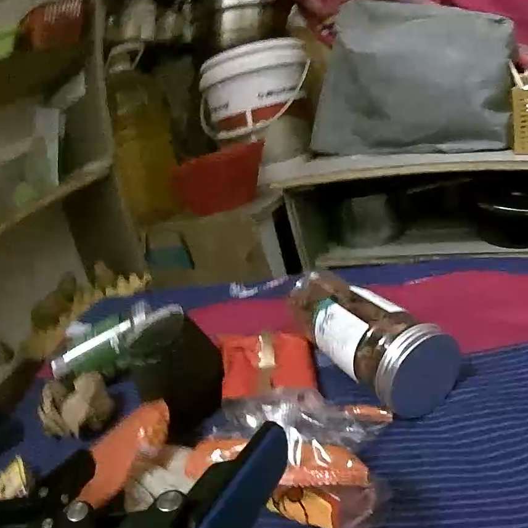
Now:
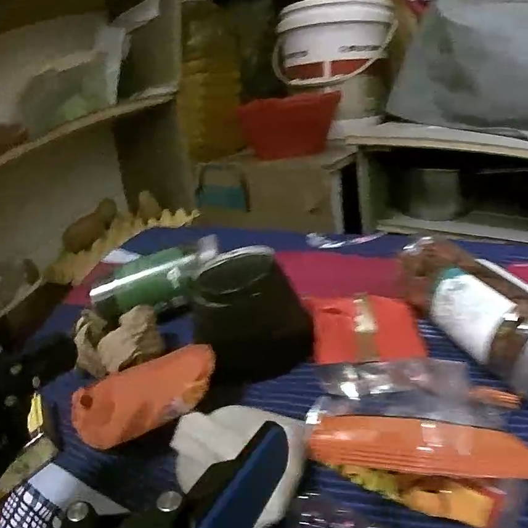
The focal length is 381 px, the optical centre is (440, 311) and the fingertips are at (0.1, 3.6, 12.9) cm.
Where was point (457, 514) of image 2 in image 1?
[315, 521]
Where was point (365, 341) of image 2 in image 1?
[265, 375]
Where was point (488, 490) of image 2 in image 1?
[330, 497]
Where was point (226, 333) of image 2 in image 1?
[161, 384]
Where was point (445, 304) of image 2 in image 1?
[321, 334]
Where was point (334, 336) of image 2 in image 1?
[238, 375]
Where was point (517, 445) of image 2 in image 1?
[350, 455]
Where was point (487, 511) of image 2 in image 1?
[335, 517]
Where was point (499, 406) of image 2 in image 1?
[367, 421]
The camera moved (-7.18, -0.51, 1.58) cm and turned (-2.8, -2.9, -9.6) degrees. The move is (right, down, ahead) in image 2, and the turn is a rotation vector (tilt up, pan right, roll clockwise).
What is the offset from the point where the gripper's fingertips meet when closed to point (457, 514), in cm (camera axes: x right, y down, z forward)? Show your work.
Match in image 1: (315, 521)
Lens distortion: too large to triangulate
Estimated depth ≈ 14.2 cm
Right of the camera ≈ 0.7 cm
Down from the camera ≈ 8.5 cm
From the fingertips = (right, down, depth) - fingertips = (0.7, 8.5, 14.2) - (0.1, 3.6, 12.9) = (0.6, 4.9, 1.3) cm
Would the fingertips close on that exact spot? no
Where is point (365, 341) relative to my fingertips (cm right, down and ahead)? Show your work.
Match in image 1: (265, 375)
Lens distortion: too large to triangulate
Estimated depth ≈ 23.8 cm
Right of the camera = (x - centre x) · depth / focal length = (365 - 440) · 23.8 / 381 = -4.7 cm
Down from the camera = (y - centre y) · depth / focal length = (341 - 311) · 23.8 / 381 = 1.9 cm
From the fingertips = (right, down, depth) - fingertips = (-4.7, 1.9, 23.8) - (0.1, 3.6, 12.9) = (-4.8, -1.7, 10.9) cm
Would the fingertips close on that exact spot? no
